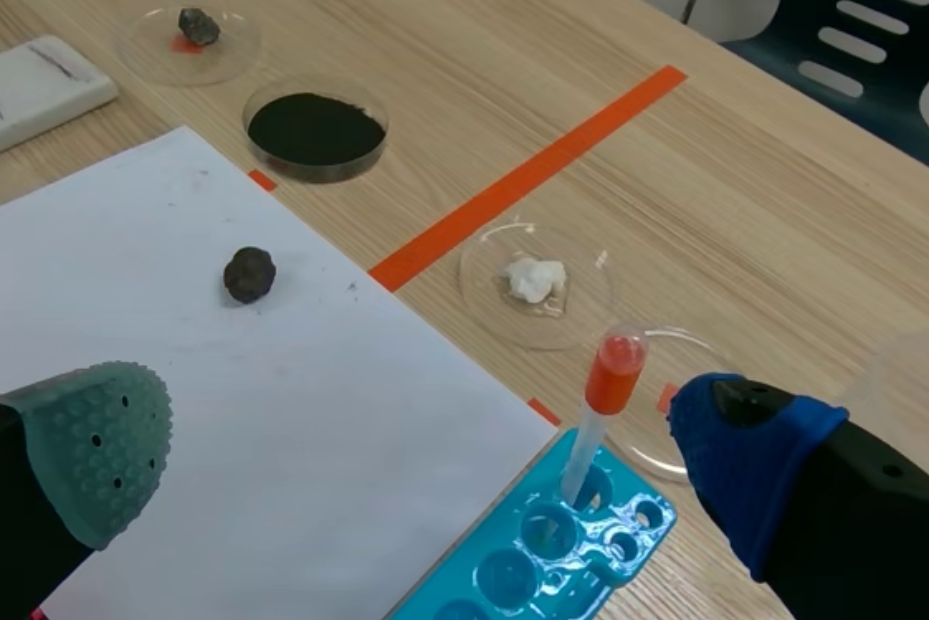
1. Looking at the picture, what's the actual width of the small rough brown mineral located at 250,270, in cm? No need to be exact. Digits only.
3
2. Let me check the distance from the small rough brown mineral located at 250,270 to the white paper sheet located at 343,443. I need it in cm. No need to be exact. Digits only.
10
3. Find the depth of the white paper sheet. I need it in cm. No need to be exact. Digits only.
30
